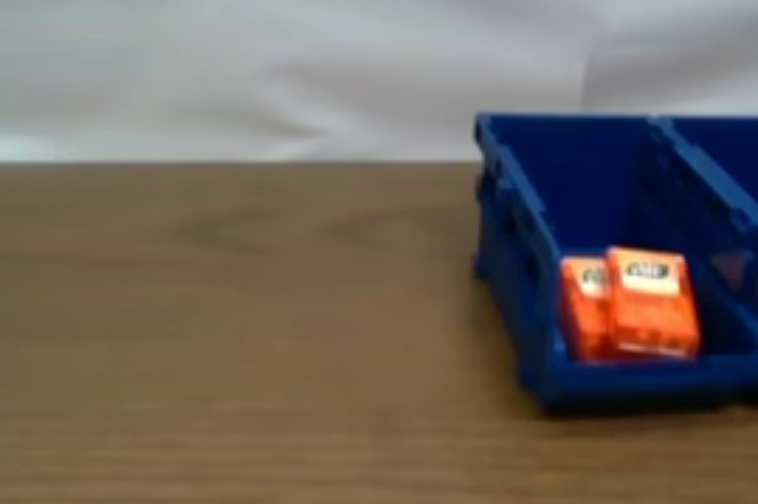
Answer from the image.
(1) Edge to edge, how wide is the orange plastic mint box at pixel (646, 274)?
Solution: 0.036 metres
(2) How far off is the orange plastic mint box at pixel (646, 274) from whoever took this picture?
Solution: 0.404 metres
